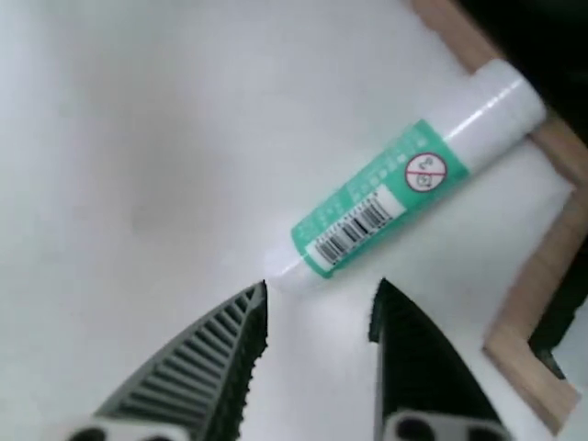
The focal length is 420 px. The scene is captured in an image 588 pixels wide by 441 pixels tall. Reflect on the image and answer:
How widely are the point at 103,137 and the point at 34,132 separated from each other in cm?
2.4

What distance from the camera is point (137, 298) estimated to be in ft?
0.520

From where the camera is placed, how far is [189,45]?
119 mm

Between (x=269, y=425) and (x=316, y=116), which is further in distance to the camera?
(x=269, y=425)

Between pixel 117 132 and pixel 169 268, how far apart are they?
5.1 centimetres

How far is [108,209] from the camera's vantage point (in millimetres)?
145

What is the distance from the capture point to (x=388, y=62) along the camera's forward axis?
114 mm

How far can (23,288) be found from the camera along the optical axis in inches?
6.45

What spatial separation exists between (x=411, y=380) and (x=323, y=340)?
0.237ft

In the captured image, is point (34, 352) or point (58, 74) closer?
point (58, 74)

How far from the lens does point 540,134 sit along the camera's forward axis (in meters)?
0.116

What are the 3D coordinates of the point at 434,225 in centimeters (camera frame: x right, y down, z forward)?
(4.7, 0.3, 13.2)

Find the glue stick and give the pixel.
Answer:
(404, 197)

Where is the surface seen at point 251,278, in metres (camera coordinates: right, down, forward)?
(-0.012, 0.022, 0.148)

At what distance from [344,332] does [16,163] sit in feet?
0.421

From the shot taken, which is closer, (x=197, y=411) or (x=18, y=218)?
(x=197, y=411)

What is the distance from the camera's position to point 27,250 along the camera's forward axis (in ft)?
0.511

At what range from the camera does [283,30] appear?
11.4 cm
